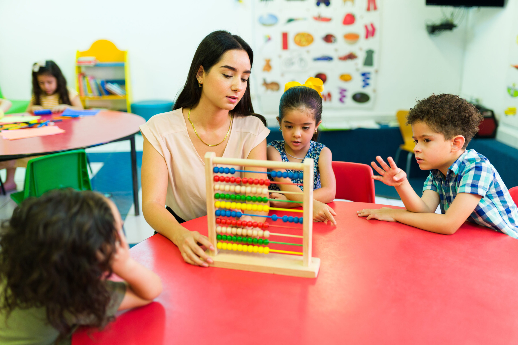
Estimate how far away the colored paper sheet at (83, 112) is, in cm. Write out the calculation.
Edges: (62, 111), (96, 113)
Physical size ≈ 32.7 cm
Size in the image = √((96 − 62)² + (113 − 111)²) = 34 px
Focal length ≈ 380 px
Distance from the camera = focal length × physical size / size in the image = 380 × 32.7 / 34 = 365.5 cm
